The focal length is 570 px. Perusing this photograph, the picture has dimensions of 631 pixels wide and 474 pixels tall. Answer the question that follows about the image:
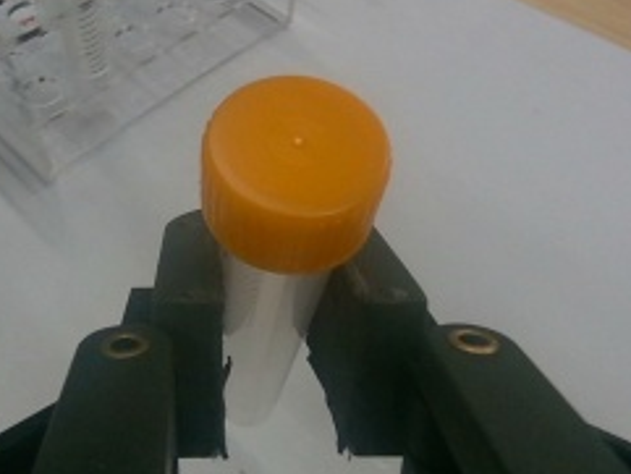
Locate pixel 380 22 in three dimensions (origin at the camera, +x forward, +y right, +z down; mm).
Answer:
(315, 33, -113)

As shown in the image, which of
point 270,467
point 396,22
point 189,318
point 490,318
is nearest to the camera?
point 189,318

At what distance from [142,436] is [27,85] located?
18.7 cm

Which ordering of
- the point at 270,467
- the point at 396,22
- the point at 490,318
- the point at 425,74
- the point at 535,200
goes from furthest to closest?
the point at 396,22, the point at 425,74, the point at 535,200, the point at 490,318, the point at 270,467

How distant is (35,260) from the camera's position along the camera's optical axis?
0.209 m

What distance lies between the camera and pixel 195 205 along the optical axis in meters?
0.234

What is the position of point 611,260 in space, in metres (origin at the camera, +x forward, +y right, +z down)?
(0.243, 0.114, 0.010)

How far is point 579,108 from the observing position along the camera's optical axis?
29.1 centimetres

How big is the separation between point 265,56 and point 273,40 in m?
0.013

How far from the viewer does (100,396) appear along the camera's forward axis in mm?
58

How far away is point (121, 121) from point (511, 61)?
195 mm

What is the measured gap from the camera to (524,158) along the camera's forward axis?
27.0cm

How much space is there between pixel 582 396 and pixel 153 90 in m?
0.215

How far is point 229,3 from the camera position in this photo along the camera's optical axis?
0.883 ft

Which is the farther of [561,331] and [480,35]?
[480,35]

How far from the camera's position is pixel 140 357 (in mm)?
66

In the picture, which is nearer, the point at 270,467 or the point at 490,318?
the point at 270,467

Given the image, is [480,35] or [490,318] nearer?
[490,318]

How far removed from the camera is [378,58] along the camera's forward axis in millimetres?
298

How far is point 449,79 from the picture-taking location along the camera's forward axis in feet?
0.965

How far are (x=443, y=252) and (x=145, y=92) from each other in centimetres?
15.1

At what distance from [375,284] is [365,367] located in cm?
1.1

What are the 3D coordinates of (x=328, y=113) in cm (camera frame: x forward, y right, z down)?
(5.8, 0.1, -1.2)
